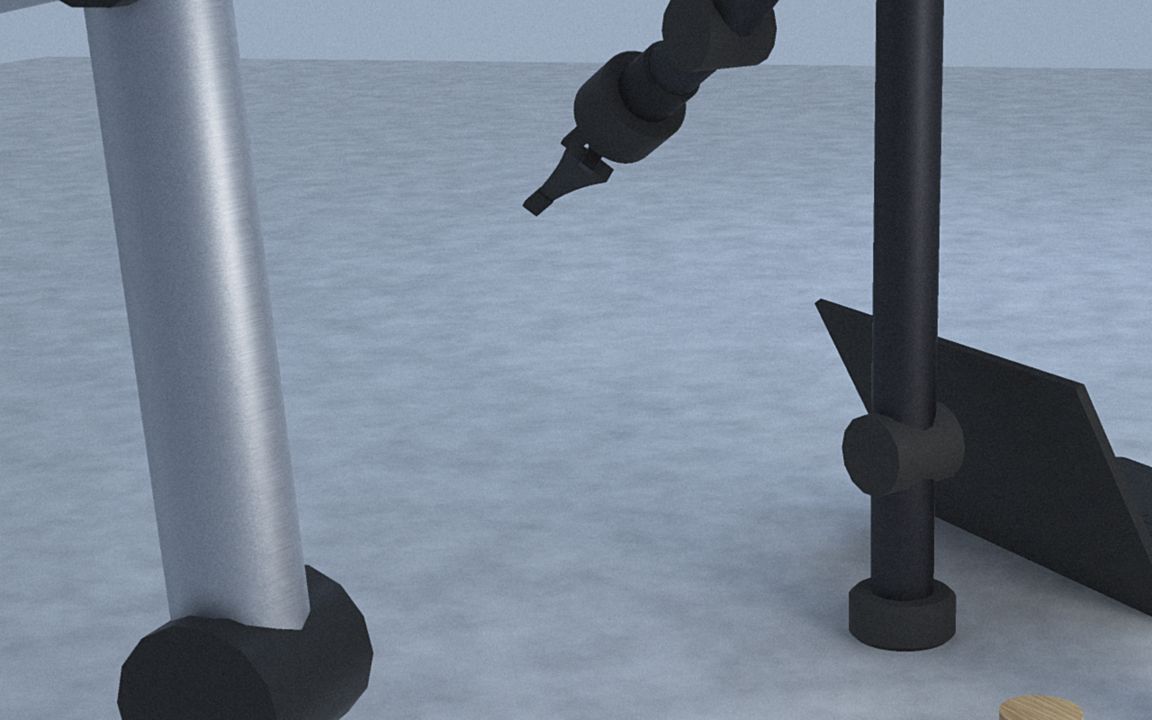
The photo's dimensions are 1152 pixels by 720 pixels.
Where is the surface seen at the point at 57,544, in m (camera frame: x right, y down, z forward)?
(-0.464, 0.165, 1.814)

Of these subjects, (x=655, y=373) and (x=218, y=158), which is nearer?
(x=218, y=158)

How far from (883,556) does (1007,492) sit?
7.53 inches

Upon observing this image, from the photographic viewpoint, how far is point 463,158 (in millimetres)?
4199

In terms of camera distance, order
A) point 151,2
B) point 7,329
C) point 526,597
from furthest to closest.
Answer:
1. point 7,329
2. point 526,597
3. point 151,2

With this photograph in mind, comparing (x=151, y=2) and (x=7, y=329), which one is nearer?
(x=151, y=2)

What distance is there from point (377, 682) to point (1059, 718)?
1.617ft

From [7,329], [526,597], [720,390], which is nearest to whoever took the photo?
[526,597]

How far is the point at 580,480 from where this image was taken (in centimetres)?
195.6

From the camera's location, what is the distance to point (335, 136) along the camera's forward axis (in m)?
4.635

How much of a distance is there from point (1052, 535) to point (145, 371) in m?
0.824

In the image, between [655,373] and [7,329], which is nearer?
[655,373]

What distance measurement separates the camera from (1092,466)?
1494 millimetres

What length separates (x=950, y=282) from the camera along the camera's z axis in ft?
9.239

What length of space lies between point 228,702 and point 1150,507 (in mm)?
974

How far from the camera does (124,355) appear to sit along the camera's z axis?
253.5 cm

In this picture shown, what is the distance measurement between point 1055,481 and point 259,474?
710 millimetres

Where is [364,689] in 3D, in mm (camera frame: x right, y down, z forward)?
(-125, 194, 1193)

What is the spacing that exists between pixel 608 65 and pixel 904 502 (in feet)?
1.478

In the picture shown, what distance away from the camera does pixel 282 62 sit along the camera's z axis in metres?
6.566

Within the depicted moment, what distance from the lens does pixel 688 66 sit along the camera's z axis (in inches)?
62.01

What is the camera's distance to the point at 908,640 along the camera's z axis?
149.9cm

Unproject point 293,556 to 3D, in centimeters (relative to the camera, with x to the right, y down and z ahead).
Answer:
(-15.7, 11.0, 113.0)
